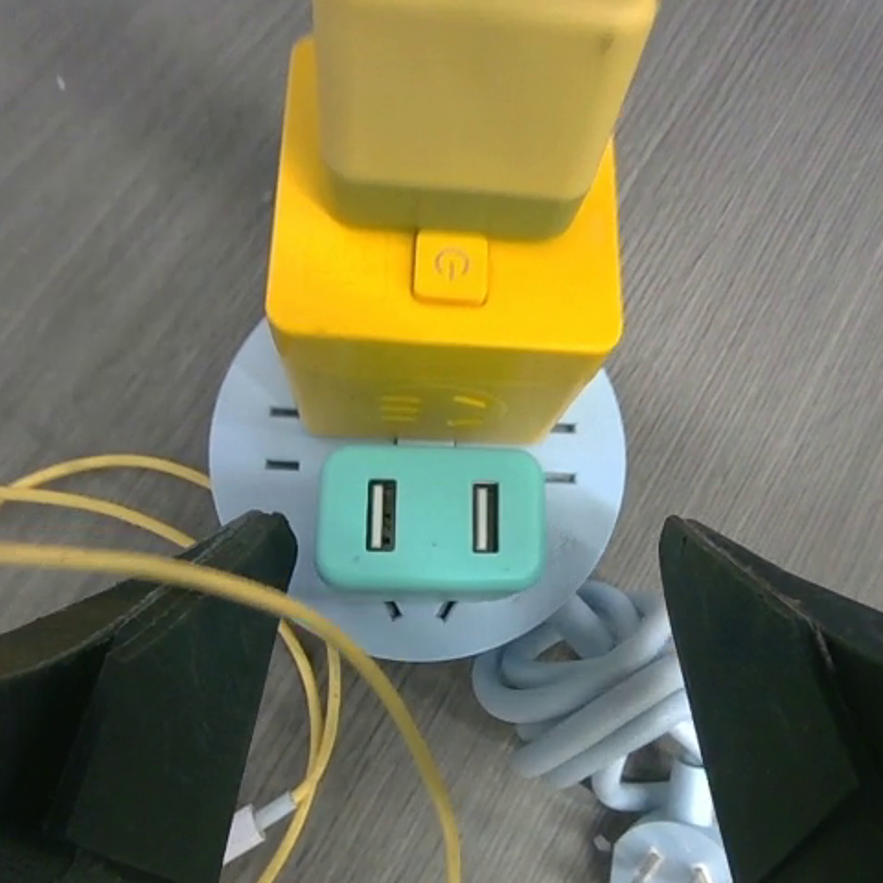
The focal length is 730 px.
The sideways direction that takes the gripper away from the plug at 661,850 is left.
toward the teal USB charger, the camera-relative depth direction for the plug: closer
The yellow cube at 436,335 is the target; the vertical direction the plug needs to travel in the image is up.
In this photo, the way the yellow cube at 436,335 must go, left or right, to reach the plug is right.
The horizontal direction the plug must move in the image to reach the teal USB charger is left.
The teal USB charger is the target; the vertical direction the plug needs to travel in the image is up.
